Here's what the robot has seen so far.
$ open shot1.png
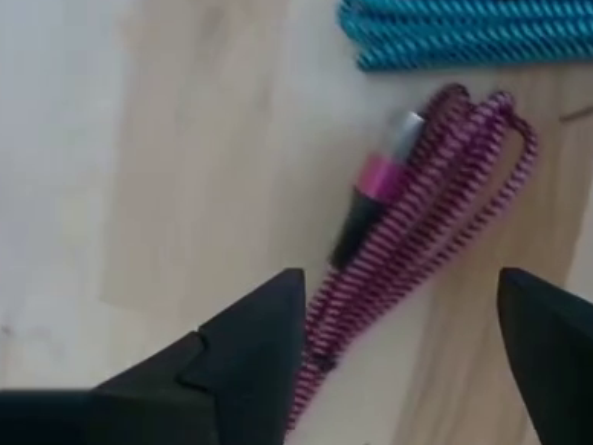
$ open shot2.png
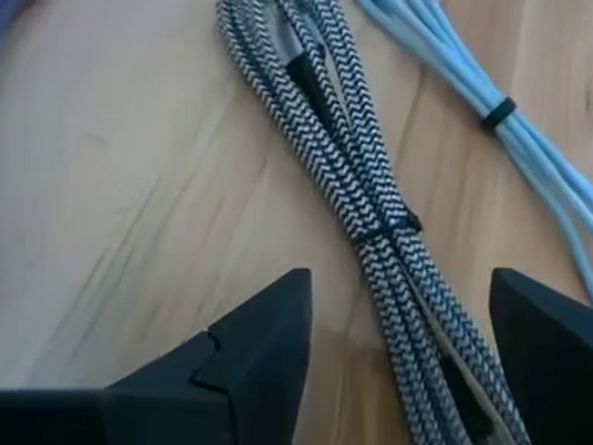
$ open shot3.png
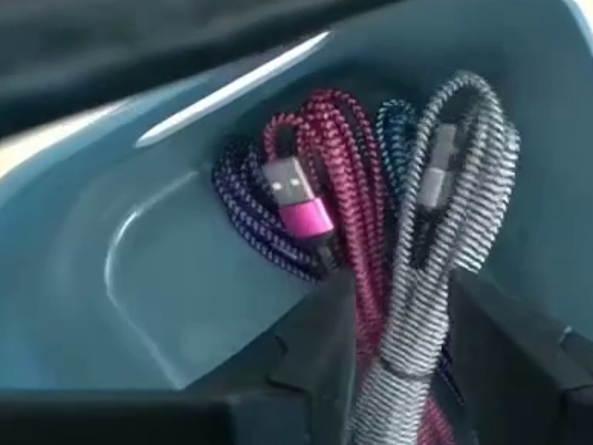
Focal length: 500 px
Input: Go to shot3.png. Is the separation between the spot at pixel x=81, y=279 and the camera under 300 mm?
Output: yep
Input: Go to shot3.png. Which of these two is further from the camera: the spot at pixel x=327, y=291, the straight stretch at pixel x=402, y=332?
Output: the straight stretch at pixel x=402, y=332
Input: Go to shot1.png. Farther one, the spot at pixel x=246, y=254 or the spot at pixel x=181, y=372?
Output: the spot at pixel x=246, y=254
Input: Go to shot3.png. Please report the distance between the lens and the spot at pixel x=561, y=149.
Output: approximately 119 mm
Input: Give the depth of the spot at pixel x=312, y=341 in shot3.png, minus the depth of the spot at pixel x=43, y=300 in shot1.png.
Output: -85 mm
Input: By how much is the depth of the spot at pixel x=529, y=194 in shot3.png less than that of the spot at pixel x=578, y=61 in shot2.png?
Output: 49 mm
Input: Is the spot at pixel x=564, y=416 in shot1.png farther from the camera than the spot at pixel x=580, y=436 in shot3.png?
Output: yep
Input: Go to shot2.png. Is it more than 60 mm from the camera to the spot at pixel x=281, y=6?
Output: yep
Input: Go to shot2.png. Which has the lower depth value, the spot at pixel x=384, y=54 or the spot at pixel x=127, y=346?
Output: the spot at pixel x=127, y=346
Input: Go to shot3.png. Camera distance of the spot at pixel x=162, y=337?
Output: approximately 165 mm
